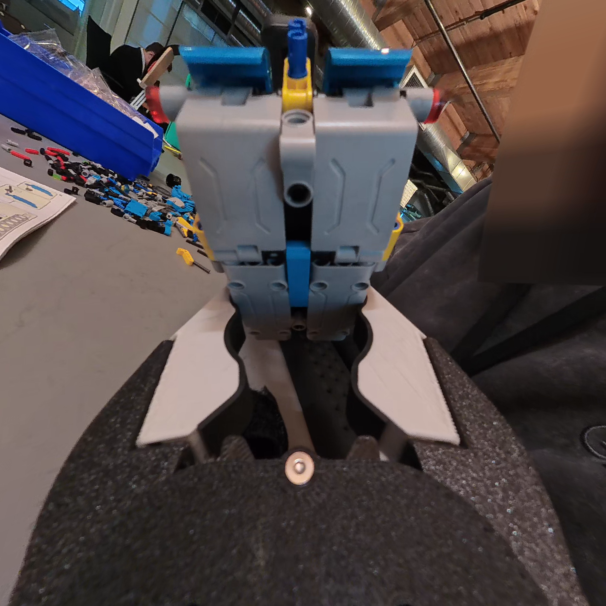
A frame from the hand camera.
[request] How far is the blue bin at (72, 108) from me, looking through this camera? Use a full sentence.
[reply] The estimated depth of the blue bin at (72, 108) from the camera is 406 millimetres.
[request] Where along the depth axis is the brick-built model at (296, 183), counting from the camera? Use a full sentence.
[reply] In this image, the depth of the brick-built model at (296, 183) is roughly 64 millimetres.
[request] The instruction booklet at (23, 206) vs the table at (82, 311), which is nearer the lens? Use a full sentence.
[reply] Of the instruction booklet at (23, 206) and the table at (82, 311), nearest the camera position is the table.
